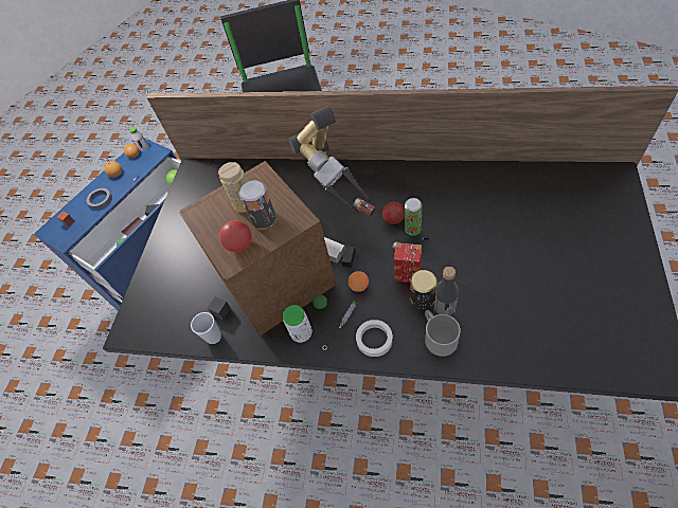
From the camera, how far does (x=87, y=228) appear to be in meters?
1.97

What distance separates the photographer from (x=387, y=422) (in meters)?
2.11

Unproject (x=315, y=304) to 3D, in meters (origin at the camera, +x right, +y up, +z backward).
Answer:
(-0.071, -0.149, -1.441)

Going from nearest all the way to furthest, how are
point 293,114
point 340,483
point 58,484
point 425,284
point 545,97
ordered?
point 425,284
point 545,97
point 293,114
point 340,483
point 58,484

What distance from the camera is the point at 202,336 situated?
1.38m

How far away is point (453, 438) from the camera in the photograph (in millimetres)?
2040

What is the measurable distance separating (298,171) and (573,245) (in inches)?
37.91

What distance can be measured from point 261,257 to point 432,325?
52.1 centimetres

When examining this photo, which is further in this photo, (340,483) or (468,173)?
(340,483)

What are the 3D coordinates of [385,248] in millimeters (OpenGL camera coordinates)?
(148, 19, -1561)

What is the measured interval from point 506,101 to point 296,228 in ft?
2.59

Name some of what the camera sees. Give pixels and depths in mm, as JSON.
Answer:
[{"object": "cup", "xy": [203, 325], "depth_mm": 1436}, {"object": "can", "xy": [413, 216], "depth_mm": 1485}, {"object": "jar", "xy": [233, 183], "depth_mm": 1189}]

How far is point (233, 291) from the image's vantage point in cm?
123.2

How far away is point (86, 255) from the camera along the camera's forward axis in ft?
6.69

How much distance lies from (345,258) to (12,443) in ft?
6.32

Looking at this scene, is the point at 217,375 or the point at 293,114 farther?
the point at 217,375

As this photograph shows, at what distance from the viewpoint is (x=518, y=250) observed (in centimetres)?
149.6

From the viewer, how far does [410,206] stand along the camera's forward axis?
1.47m
